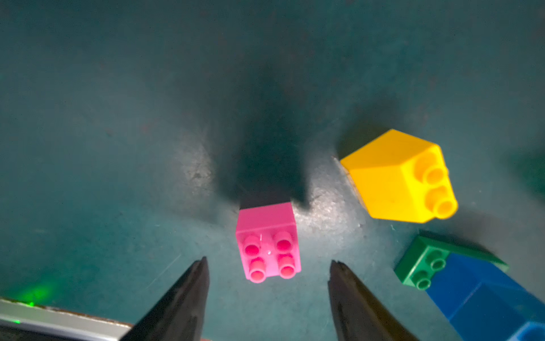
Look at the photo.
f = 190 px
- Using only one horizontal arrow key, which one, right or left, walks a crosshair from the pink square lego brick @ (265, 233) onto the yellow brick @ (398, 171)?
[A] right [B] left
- [A] right
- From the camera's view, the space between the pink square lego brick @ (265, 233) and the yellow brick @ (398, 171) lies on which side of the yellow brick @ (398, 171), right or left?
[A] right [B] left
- [B] left
